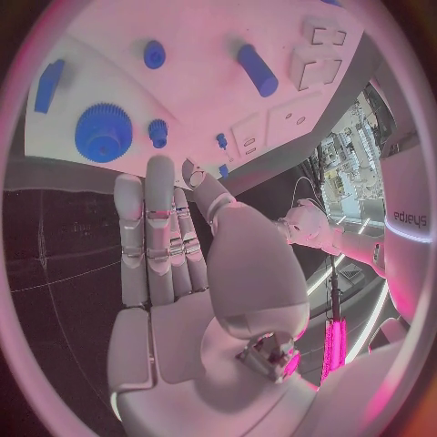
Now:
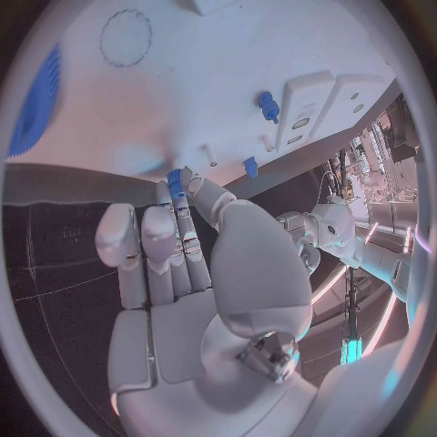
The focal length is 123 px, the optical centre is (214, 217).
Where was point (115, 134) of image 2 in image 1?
[148, 157]
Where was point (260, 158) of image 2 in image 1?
[229, 166]
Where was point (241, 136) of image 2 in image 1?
[212, 154]
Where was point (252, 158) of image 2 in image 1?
[224, 165]
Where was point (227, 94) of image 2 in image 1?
[199, 139]
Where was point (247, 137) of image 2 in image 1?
[216, 154]
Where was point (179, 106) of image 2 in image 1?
[178, 146]
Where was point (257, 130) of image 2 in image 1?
[221, 150]
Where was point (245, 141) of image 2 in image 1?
[215, 156]
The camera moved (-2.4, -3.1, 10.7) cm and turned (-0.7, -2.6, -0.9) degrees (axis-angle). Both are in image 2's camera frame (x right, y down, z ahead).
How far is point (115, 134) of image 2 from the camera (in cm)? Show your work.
Same point in image 1: (148, 157)
Lens distortion: too large to triangulate
Depth by eye ≈ 6.2 cm
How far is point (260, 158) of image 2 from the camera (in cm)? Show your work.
Same point in image 1: (229, 166)
Lens distortion: too large to triangulate
Depth by eye ≈ 20.6 cm
